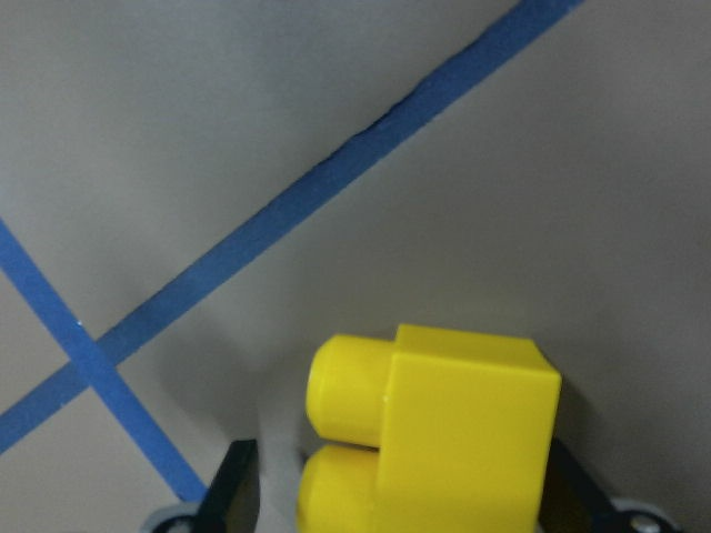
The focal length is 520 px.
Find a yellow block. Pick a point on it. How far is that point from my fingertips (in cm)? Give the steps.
Where the fingertips would meet: at (398, 453), depth ≈ 16.0 cm
Yellow block: at (428, 433), depth ≈ 11.2 cm
Ahead = object depth − fingertip depth = 11.2 − 16.0 = -4.8 cm
Right of the fingertips ≈ 0.3 cm
Down from the fingertips ≈ -2.1 cm
Straight-line distance = √(ahead² + right² + down²) = √((-4.8)² + 0.3² + (-2.1)²) = 5.2 cm
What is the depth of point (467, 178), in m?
0.136
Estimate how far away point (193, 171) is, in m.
0.143
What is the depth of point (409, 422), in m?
0.113
